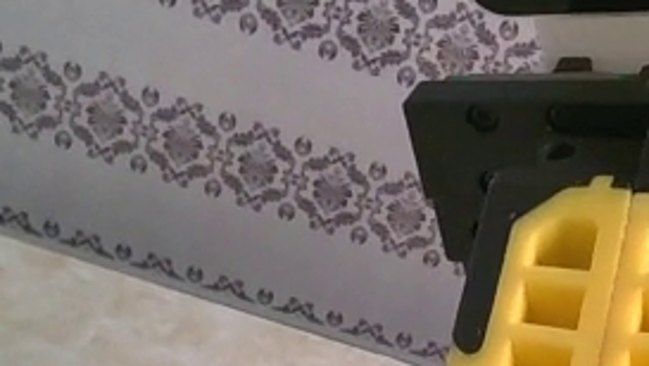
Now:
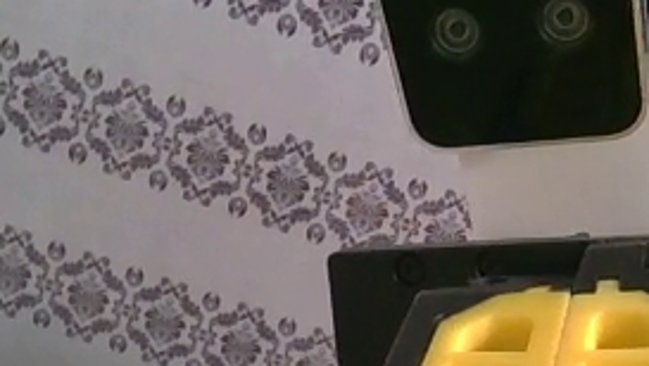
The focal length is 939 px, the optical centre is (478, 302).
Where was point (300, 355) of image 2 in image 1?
[391, 199]
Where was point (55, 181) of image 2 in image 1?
[146, 26]
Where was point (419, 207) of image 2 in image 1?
[510, 50]
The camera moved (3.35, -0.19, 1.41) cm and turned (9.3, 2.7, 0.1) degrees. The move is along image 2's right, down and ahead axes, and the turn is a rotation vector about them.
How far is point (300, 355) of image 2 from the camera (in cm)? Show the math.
Same point in image 1: (391, 199)
Lens distortion: small
Without the rotation = (391, 199) rotated by (-9.3, -2.7, -0.1) degrees = (347, 352)
Shift in x = 347 - 300 = 47 px
Pixels from centre = 347 - 478 = -131 px
Depth = (focal length × move right - pixels from centre × move ahead) / shift = (939 × 3.35 - (-131) × 1.41) / 47 = (3145.65 - (-184.71)) / 47 = 3330.36 / 47 = 70.9 cm
